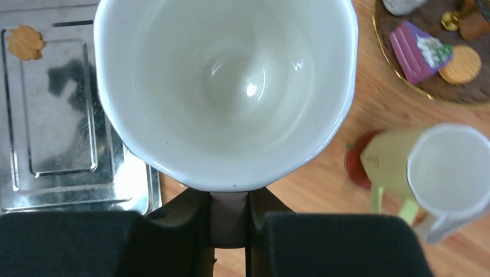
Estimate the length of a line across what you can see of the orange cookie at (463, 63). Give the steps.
Real span ≈ 5.0 cm
Edges: (452, 84), (472, 48)
Apparent span = sqrt((472 - 452)^2 + (84 - 48)^2) = 41 px
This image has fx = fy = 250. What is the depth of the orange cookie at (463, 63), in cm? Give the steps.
Distance from the camera = focal length * real span / apparent span = 250 * 5.0 / 41 = 30.5 cm
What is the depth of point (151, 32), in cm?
8.7
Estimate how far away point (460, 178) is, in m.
0.23
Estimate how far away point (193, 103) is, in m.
0.10
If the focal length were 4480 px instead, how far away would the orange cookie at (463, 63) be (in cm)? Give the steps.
Distance from the camera = focal length * real span / apparent span = 4480 * 5.0 / 41 = 546.3 cm
